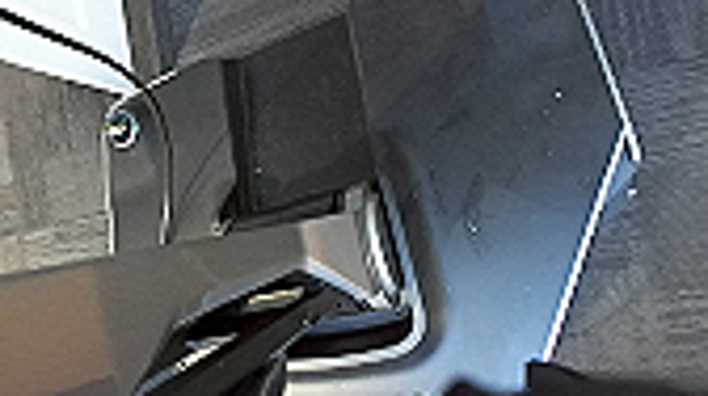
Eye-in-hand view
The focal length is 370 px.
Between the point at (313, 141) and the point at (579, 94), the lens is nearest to the point at (579, 94).
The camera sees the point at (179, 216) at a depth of 0.510 m.
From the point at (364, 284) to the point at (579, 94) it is 0.280 m.
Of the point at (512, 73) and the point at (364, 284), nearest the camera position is the point at (364, 284).
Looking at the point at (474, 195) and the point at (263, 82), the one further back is the point at (263, 82).
